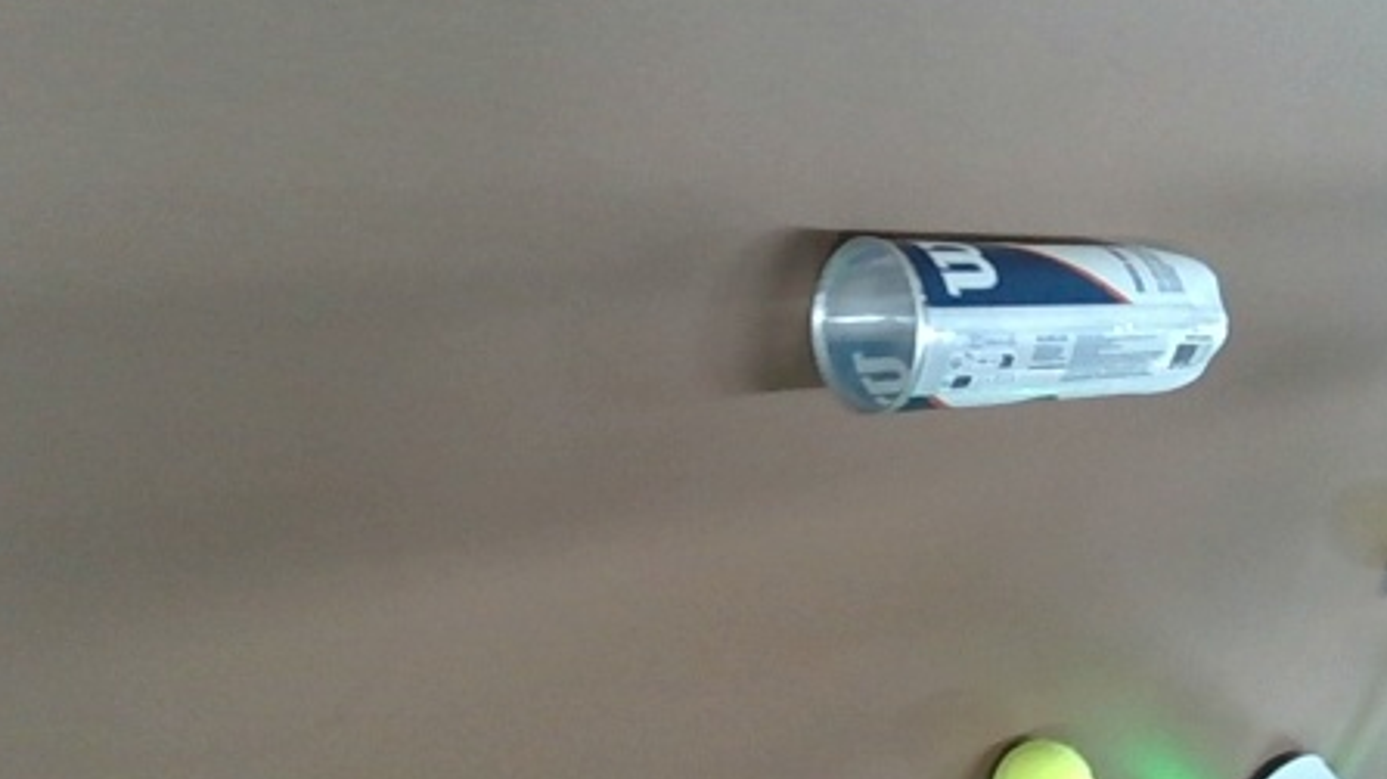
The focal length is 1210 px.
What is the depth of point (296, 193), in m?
0.389
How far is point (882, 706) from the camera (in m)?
0.689
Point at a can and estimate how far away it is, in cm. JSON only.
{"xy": [926, 324], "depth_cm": 49.2}
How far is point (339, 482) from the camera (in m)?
0.440
